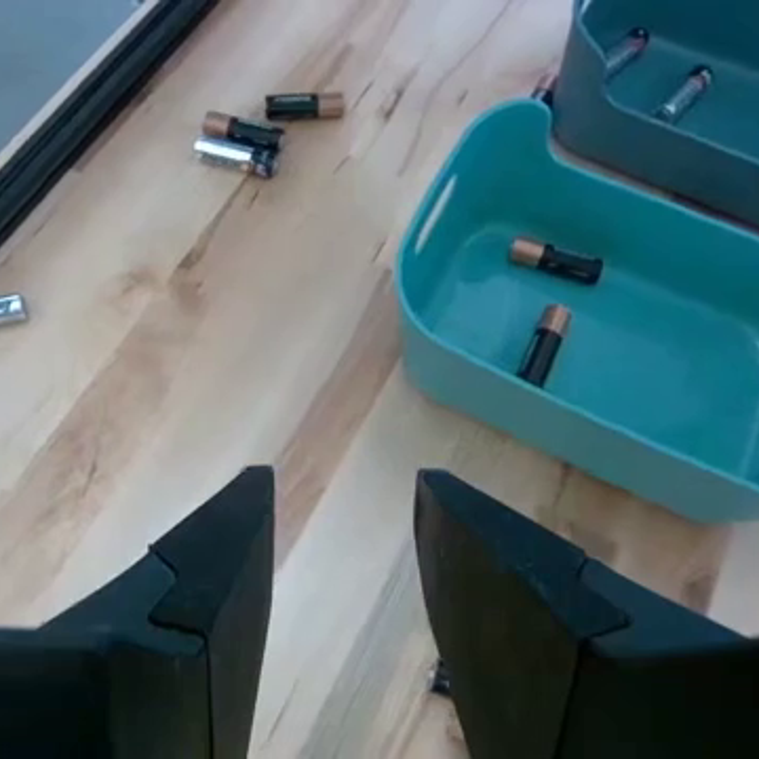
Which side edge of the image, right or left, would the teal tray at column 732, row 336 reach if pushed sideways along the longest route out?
left

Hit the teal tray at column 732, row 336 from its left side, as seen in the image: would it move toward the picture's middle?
no

